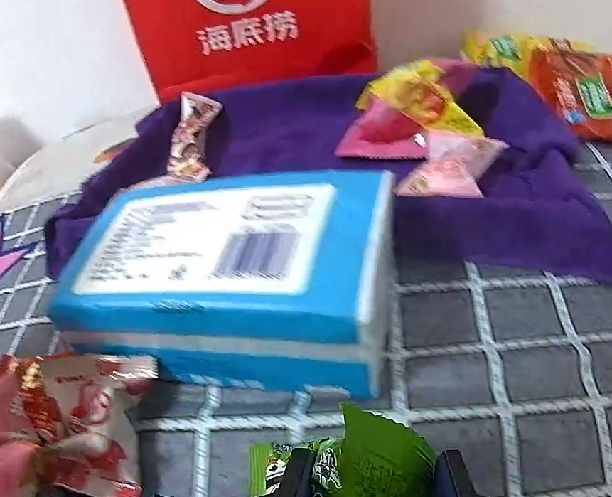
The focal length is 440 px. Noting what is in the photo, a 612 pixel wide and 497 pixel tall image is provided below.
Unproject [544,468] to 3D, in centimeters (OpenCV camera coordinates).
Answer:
(9.0, 8.1, 13.3)

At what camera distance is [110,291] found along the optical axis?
176 mm

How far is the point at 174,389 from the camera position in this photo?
0.20 m

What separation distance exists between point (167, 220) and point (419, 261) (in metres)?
0.13

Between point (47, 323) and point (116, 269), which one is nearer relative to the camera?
point (116, 269)

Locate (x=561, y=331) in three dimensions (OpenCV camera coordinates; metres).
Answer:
(0.120, 0.035, 0.179)

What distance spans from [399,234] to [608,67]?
27.5cm

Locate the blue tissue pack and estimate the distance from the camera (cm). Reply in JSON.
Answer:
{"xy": [232, 264], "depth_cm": 16.7}

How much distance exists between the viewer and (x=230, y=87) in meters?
0.41

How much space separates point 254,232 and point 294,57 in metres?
0.28

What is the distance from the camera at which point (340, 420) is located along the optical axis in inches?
6.53

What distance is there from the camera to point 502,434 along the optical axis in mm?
147

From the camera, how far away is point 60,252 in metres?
0.29

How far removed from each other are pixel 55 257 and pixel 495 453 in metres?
0.31

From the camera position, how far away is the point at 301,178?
0.20 m

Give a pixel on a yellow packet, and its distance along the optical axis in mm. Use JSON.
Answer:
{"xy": [502, 48], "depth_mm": 374}

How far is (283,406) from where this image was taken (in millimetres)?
177

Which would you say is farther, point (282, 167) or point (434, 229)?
point (282, 167)

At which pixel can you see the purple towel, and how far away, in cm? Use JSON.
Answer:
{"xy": [517, 208], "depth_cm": 20.1}
